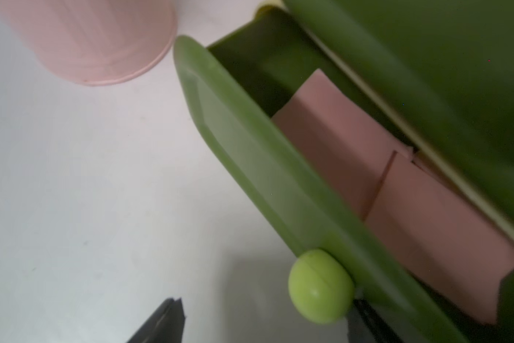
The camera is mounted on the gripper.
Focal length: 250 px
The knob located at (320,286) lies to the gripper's right.
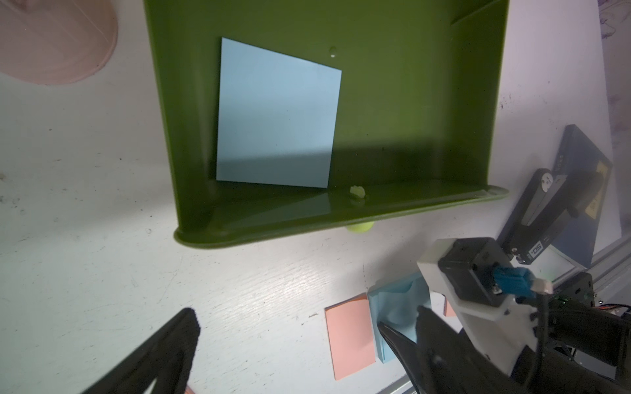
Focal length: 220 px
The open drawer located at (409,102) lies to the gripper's right.
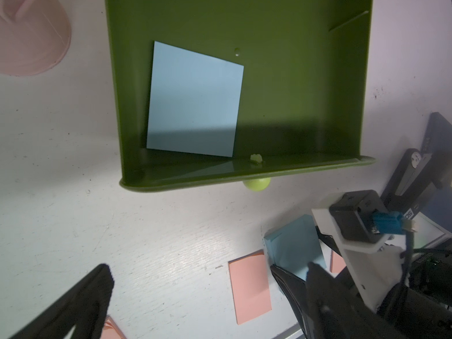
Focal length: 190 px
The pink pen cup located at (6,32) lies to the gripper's left.
